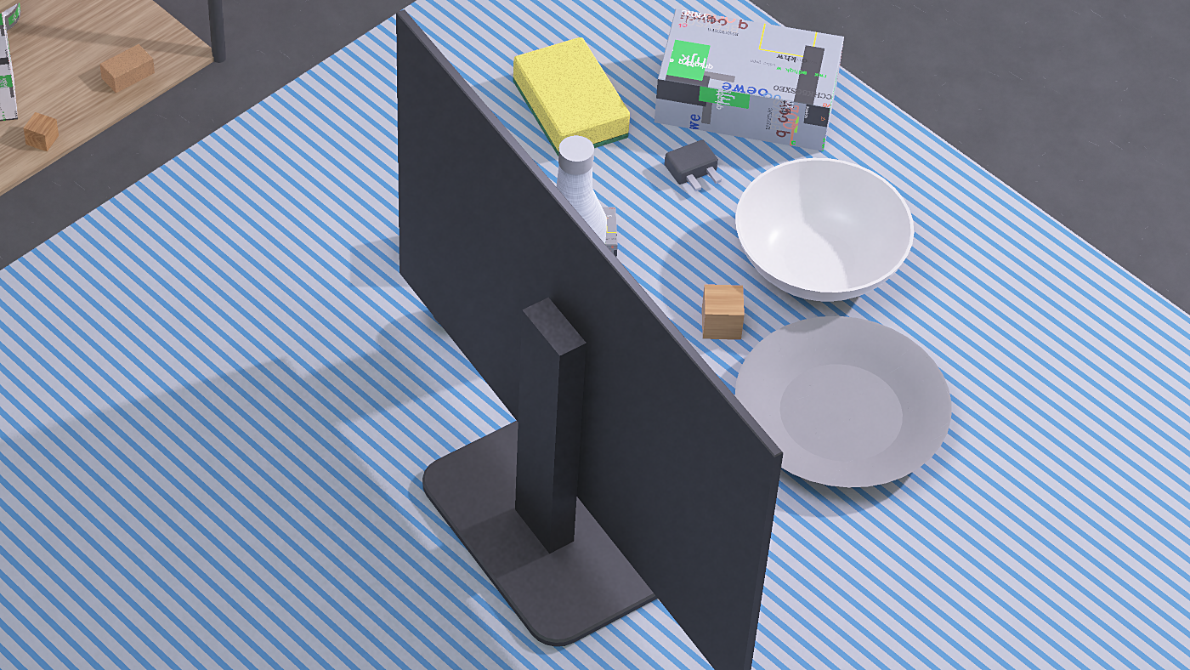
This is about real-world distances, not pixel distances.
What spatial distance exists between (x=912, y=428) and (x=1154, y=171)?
1.40 m

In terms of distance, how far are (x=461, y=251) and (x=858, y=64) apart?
5.361 feet

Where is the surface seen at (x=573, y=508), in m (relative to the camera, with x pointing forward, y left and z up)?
(2.555, 0.018, -0.146)

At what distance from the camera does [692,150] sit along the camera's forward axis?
287.8 cm

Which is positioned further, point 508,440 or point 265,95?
point 265,95

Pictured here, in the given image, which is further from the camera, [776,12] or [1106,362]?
[776,12]

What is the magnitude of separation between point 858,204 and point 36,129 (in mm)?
1436

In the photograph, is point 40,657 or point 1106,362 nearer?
point 40,657

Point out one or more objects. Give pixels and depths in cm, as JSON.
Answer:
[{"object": "box", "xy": [748, 79], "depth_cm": 288.0}, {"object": "cube", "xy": [722, 312], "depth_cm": 273.1}]

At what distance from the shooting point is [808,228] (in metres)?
2.84

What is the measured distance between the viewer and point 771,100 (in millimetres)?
2870

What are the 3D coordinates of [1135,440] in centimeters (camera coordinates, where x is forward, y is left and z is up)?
(270.3, -48.3, -9.4)

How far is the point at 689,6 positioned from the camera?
302.7 cm

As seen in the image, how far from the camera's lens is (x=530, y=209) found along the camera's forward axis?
2374mm

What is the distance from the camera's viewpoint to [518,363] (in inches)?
99.91

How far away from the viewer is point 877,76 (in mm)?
4067

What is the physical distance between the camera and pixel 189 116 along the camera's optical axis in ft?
13.02

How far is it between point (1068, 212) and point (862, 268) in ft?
3.87
